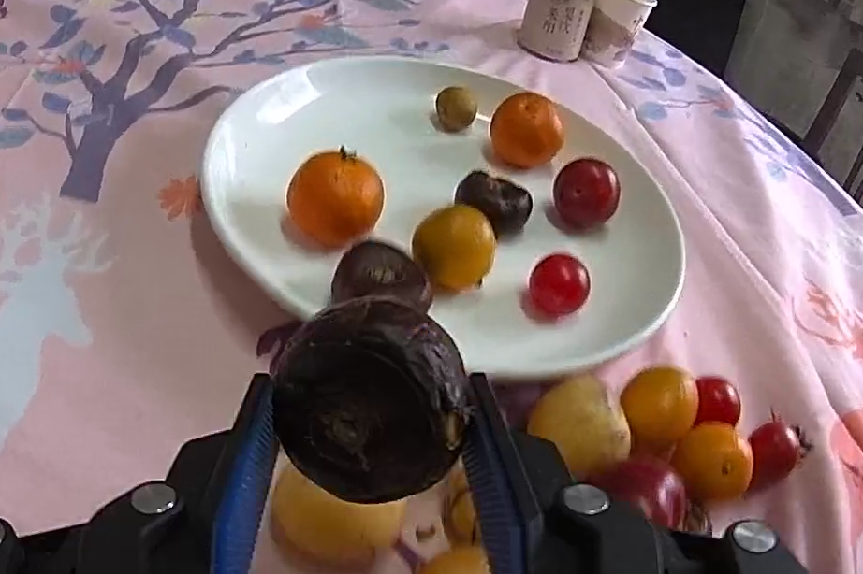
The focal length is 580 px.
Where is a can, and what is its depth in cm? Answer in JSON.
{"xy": [554, 10], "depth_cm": 50.2}
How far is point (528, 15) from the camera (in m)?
0.528
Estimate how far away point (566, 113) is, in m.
0.366
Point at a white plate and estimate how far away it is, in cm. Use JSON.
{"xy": [283, 100], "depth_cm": 33.3}
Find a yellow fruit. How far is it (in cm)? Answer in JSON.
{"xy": [453, 246], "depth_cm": 24.8}
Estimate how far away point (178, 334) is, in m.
0.232
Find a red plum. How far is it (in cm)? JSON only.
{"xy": [585, 193], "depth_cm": 29.7}
